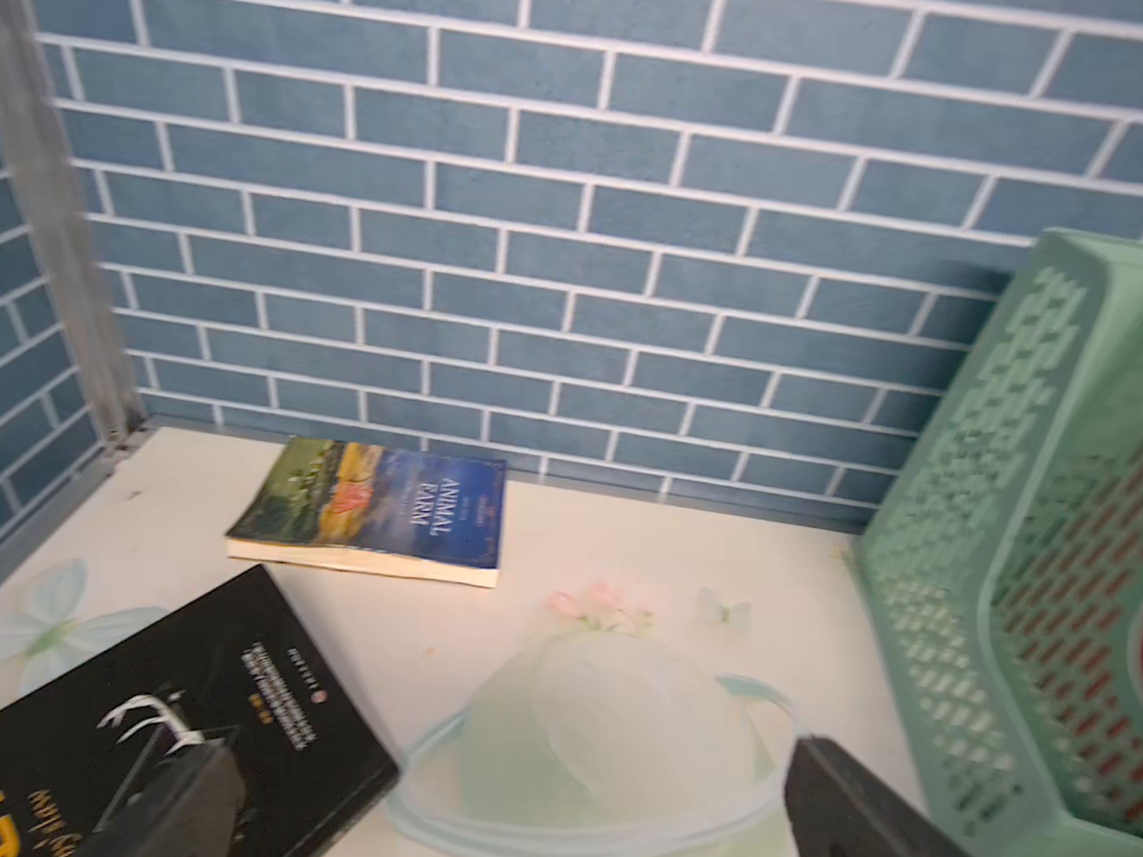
Between the black book and the blue paperback, the one lying at greater depth is the blue paperback.
The span of the blue paperback along its longest direction is 21 cm.
